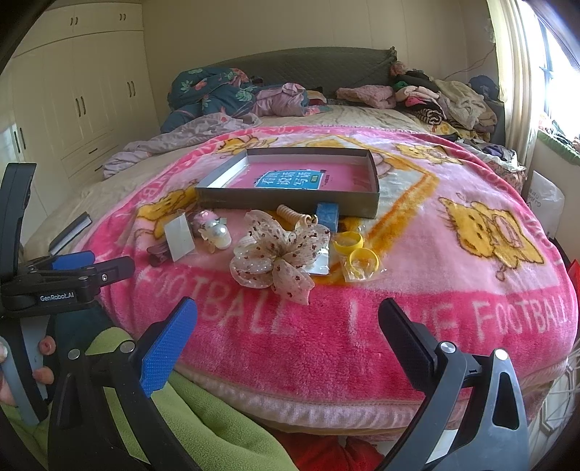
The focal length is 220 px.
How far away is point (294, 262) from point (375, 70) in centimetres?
221.7

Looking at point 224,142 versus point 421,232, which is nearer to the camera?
point 421,232

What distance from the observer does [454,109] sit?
1.127m

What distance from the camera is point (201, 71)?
119.5 cm

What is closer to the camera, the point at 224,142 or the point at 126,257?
the point at 126,257

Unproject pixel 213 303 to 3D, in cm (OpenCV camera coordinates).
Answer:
(-8.4, 7.3, 23.4)

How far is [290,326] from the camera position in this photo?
205 mm

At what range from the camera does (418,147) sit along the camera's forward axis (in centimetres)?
59.2

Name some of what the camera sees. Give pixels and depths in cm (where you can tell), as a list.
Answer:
- spotted fabric bow [278, 254]: 24.0 cm
- shallow open box [373, 189]
- pink blanket [434, 290]: 20.3 cm

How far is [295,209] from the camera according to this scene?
33.1 cm

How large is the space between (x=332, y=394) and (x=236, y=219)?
274 millimetres

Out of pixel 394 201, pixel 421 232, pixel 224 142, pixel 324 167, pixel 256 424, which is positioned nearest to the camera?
pixel 256 424

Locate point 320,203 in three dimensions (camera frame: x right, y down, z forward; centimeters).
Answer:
(4.5, -4.8, 30.6)

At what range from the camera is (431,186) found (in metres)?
0.371

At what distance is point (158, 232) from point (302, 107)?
1198 mm

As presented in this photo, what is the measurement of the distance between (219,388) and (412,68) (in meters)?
2.525

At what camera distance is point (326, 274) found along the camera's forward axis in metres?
0.244

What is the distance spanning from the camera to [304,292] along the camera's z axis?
209 mm
